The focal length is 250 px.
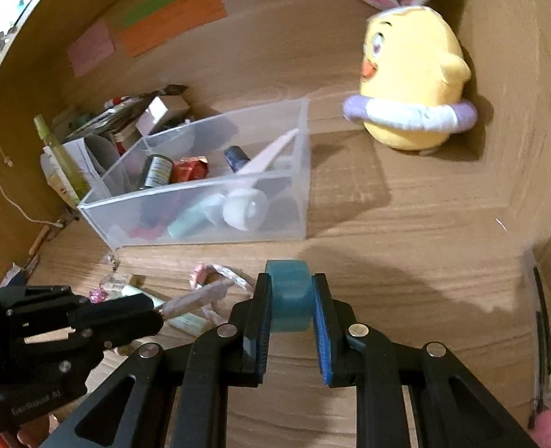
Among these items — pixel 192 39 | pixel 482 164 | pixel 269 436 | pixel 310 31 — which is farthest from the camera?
pixel 192 39

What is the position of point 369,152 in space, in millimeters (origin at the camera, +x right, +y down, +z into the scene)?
(116, -89, 294)

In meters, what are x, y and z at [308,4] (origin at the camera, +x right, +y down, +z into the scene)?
(0.043, -0.314, 0.263)

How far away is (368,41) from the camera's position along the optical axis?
0.22 m

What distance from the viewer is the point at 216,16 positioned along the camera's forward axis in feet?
0.96

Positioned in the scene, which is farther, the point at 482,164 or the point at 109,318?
the point at 482,164

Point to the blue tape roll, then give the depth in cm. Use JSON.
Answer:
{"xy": [286, 294], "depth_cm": 11.0}

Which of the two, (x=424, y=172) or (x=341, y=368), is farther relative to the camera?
(x=424, y=172)

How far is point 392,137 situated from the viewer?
0.792 ft

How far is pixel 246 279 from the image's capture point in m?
0.21

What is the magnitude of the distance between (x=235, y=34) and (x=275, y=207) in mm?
310

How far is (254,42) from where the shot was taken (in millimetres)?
321

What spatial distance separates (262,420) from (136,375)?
0.10 m

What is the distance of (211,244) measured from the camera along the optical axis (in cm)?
24.8

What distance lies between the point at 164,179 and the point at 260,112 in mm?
145

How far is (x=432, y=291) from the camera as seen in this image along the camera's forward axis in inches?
5.99

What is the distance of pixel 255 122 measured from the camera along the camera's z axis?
0.31 metres

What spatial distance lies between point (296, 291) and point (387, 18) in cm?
28.4
